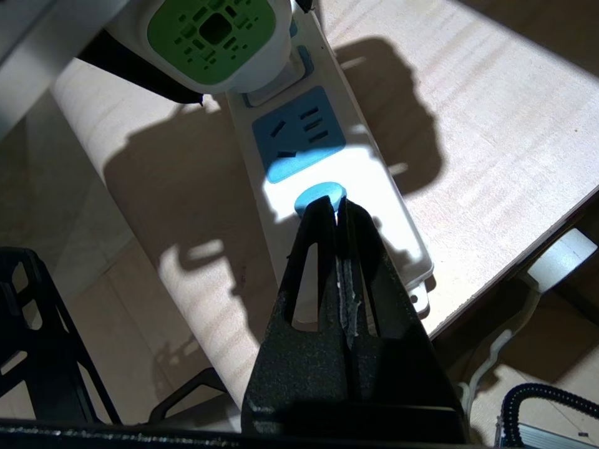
Q: Is pixel (x=400, y=30) less than 100 mm out from the lens?
A: no
Q: Which one is closer to the lens, pixel (x=186, y=120) or pixel (x=272, y=91), in this image?
A: pixel (x=272, y=91)
Q: Report the depth value at pixel (x=300, y=94). [mm]
A: around 166 mm
Q: Please give distance of pixel (x=300, y=94) from pixel (x=452, y=149). [mm]
A: around 71 mm
Q: In this image, which is closer: pixel (x=51, y=176) or pixel (x=452, y=149)?
A: pixel (x=452, y=149)
Q: how far away is pixel (x=173, y=274) from the camera in this shot
[mm]
A: around 209 mm
